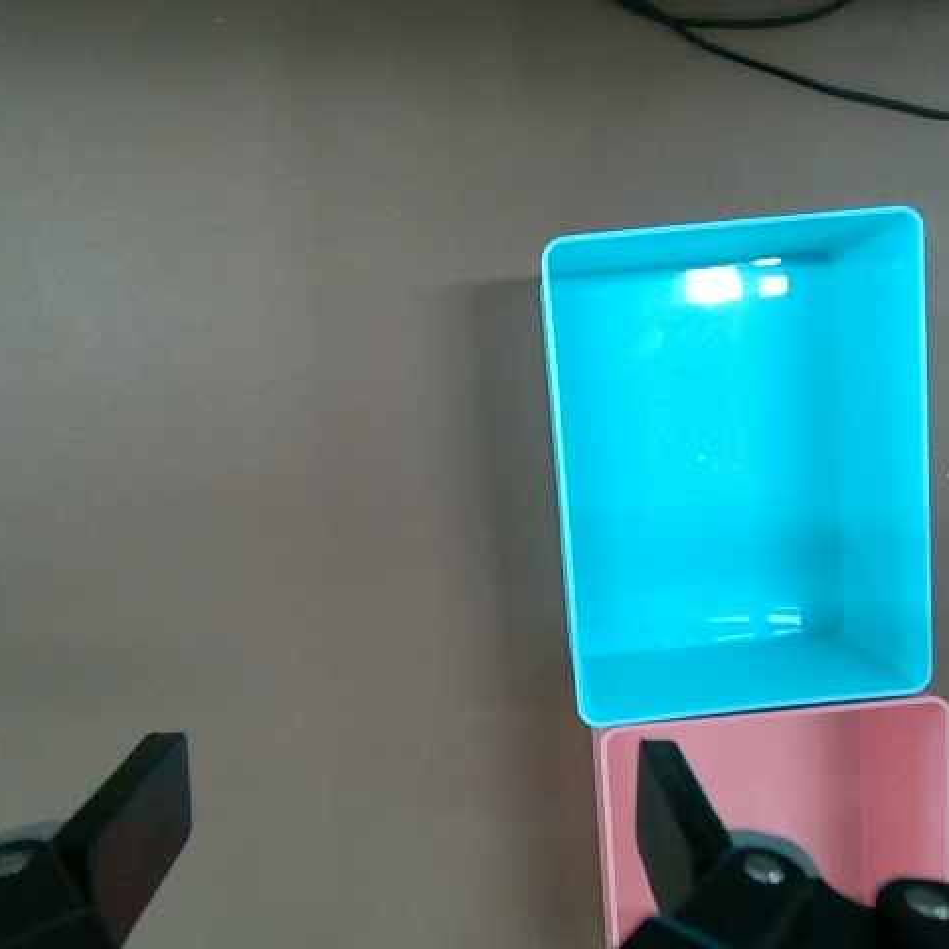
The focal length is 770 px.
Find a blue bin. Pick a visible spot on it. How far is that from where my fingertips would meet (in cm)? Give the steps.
Where the fingertips would meet: pixel (419, 756), depth ≈ 16.4 cm
Blue bin: pixel (738, 360), depth ≈ 58.9 cm
Ahead = object depth - fingertip depth = 58.9 - 16.4 = 42.5 cm
Right of the fingertips ≈ 21.8 cm
Down from the fingertips ≈ -15.0 cm
Distance = √(ahead² + right² + down²) = √(42.5² + 21.8² + (-15.0)²) = 50.1 cm
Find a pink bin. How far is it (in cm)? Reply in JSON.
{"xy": [849, 781], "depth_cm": 61.9}
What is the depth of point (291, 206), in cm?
57.3
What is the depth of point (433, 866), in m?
0.627
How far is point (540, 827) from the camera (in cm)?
62.5
